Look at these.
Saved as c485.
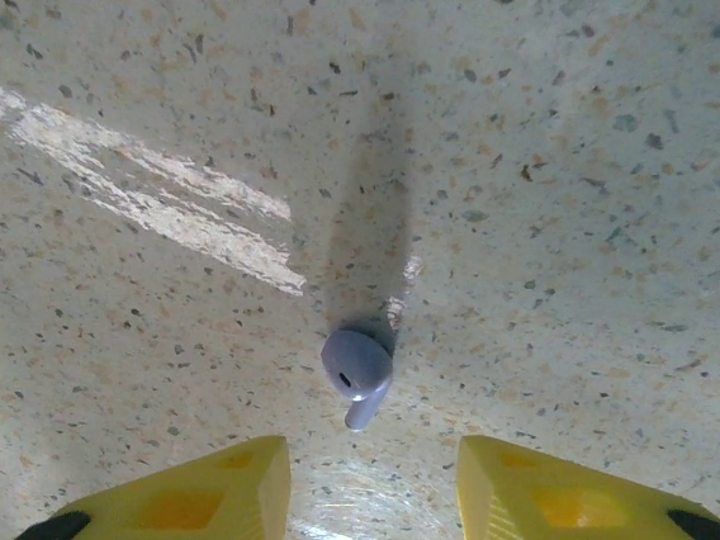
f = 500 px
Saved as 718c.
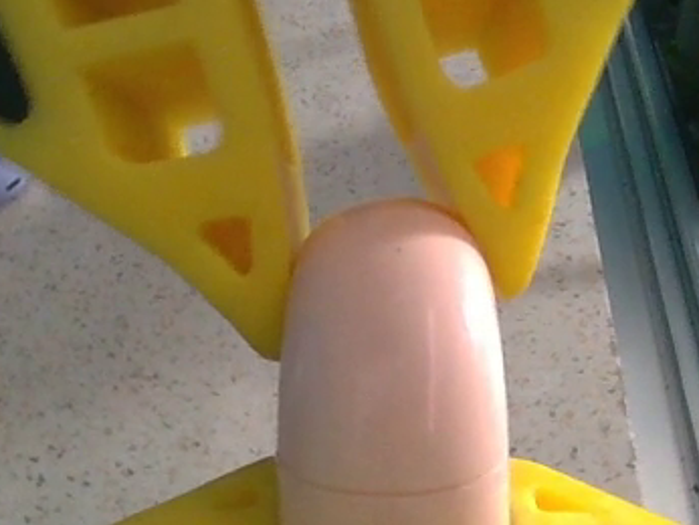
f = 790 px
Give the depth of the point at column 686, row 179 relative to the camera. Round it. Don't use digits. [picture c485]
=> nine centimetres
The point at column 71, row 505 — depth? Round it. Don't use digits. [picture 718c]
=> thirty-one centimetres
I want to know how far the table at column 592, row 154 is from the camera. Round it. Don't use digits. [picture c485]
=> nine centimetres
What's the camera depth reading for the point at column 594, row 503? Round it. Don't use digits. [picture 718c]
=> seven centimetres
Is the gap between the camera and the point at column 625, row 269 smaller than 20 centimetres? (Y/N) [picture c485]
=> Y
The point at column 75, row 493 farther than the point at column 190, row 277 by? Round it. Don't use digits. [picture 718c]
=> twenty-three centimetres
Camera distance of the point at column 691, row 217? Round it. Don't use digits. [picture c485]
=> nine centimetres
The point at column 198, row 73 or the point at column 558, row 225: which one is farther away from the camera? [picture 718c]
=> the point at column 558, row 225
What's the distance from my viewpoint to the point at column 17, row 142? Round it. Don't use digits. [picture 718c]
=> seven centimetres
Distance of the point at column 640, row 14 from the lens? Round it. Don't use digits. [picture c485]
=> eight centimetres
